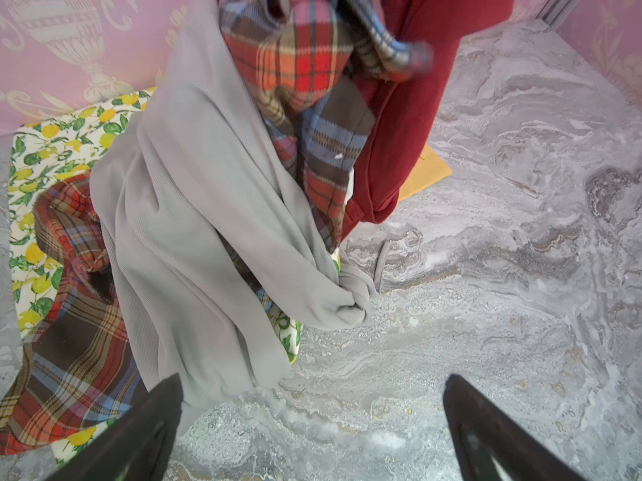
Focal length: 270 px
Point to a lemon-print cloth, then give the depth in inches. Answer: (55, 141), 13.8 inches
Give the pixel coordinates of a grey garment. Answer: (189, 208)
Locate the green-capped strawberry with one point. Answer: green-capped strawberry not found
Distance of the spot at pixel (236, 333) from the lens? Answer: 7.8 inches
